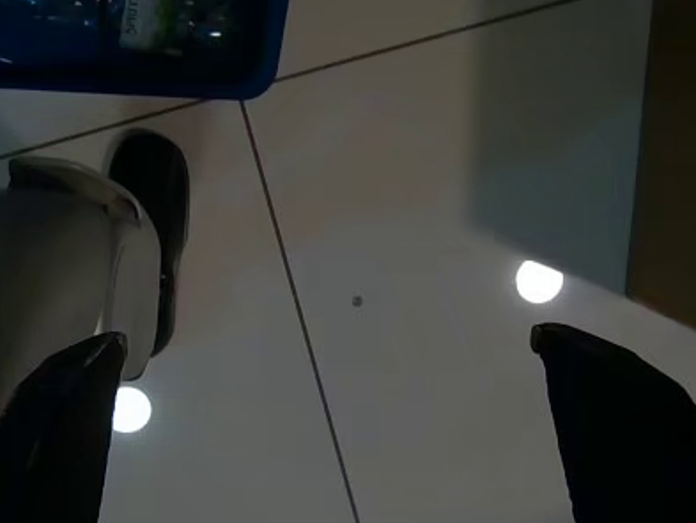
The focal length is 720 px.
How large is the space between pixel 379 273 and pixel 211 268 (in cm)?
15.6

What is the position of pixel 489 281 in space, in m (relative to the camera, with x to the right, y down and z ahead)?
(0.133, 0.017, 0.694)

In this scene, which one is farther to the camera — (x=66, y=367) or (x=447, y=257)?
(x=447, y=257)

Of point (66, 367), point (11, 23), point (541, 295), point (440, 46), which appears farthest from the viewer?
point (541, 295)

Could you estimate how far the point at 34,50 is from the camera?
551mm

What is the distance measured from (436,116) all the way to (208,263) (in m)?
0.245

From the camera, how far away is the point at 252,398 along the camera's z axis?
672 mm

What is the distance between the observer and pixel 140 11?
1.694 ft

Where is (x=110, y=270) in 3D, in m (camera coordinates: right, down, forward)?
(-0.089, 0.003, 0.260)

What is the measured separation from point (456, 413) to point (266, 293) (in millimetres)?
225

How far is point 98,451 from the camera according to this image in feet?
0.315

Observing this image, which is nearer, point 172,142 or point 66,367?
point 66,367

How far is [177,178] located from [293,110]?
0.117m

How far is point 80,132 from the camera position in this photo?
587mm

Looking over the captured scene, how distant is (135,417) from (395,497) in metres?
0.269

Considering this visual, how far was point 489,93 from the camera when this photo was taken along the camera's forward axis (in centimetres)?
65.1

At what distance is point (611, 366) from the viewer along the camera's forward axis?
0.099 meters

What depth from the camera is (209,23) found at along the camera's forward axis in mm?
534

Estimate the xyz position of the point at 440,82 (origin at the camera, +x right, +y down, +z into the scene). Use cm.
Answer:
(8.1, -16.0, 63.8)

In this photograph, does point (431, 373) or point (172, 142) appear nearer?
point (172, 142)

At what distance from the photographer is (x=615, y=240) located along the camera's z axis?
0.711 meters

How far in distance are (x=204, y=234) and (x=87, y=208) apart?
1.179ft

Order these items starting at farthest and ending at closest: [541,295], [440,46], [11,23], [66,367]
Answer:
[541,295]
[440,46]
[11,23]
[66,367]
